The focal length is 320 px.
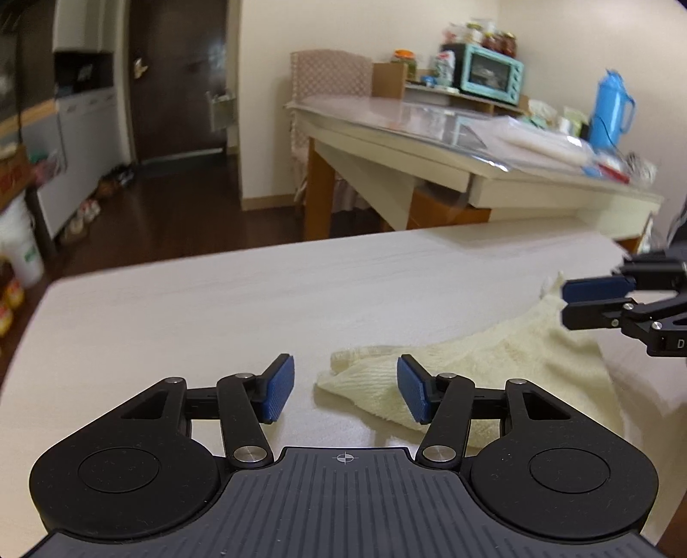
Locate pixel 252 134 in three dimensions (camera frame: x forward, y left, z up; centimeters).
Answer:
(159.5, 50.7, 82.5)

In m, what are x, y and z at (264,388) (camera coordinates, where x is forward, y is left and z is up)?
(0.100, 0.026, -0.035)

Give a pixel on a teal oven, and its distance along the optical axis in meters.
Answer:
[490, 73], 1.438 meters

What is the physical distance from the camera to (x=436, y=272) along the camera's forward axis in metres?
0.300

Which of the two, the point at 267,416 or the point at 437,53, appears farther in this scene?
the point at 437,53

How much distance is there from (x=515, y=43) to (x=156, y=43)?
118.81 inches

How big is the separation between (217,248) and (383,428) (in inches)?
59.22

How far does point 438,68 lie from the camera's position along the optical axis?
148.3 cm

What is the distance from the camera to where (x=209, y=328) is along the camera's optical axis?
22.0 centimetres

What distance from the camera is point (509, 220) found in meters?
0.422

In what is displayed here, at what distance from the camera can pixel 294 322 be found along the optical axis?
9.17 inches

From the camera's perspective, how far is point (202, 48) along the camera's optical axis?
7.224 feet

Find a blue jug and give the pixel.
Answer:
(610, 112)

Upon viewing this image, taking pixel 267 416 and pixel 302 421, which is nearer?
pixel 267 416

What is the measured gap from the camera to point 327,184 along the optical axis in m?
1.001

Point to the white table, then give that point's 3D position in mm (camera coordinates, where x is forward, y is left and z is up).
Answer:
[215,313], at (233, 99, -24)

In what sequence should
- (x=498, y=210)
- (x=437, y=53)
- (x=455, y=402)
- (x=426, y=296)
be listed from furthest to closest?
(x=437, y=53) → (x=498, y=210) → (x=426, y=296) → (x=455, y=402)

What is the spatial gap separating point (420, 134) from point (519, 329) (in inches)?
11.47

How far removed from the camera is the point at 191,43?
2.133 metres

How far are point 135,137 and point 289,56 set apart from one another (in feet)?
7.040

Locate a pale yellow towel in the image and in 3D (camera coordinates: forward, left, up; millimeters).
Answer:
(494,365), at (184, -95, -52)
